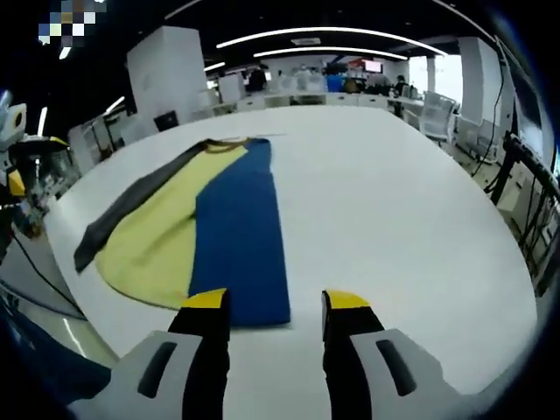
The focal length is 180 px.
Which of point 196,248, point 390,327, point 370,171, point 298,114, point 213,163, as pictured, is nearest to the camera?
point 390,327

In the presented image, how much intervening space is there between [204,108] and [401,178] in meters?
2.83

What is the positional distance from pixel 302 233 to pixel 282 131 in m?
0.42

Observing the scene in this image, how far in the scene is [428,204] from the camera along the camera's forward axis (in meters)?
0.20

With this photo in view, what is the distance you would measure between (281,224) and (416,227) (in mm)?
168

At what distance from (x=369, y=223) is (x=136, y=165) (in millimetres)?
784

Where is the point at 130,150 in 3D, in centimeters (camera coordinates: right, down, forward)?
(-107.0, -45.0, 100.3)

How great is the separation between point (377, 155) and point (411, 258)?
0.854ft

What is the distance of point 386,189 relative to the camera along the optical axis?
239 mm

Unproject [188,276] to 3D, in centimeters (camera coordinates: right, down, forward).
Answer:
(-8.9, 6.7, 16.7)

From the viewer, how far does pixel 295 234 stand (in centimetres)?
20.0

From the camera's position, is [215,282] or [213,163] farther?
[213,163]

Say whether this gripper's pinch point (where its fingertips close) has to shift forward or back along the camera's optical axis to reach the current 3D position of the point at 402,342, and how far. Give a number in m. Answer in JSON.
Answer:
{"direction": "back", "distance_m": 0.080}

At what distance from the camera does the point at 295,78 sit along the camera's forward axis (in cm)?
189.6

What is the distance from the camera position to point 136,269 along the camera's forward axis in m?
0.17

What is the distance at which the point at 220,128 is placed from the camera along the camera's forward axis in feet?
2.36

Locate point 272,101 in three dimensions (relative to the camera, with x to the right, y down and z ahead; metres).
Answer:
(-0.048, -1.587, 2.366)

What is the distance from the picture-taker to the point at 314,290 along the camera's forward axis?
14.5 centimetres

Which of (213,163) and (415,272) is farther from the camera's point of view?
(213,163)

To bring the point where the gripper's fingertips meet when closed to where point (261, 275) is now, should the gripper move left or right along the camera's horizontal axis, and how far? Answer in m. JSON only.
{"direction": "left", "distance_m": 0.025}

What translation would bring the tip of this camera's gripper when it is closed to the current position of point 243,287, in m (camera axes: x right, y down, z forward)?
(-0.040, 0.012, 0.024)

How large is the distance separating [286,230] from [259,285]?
0.07m

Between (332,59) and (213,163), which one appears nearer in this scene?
(213,163)

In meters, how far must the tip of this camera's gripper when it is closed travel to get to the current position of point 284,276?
0.03

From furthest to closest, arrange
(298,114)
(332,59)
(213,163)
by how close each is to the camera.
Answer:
(332,59), (298,114), (213,163)

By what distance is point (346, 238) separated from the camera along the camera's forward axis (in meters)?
0.18

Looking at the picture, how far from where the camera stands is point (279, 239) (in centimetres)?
19.6
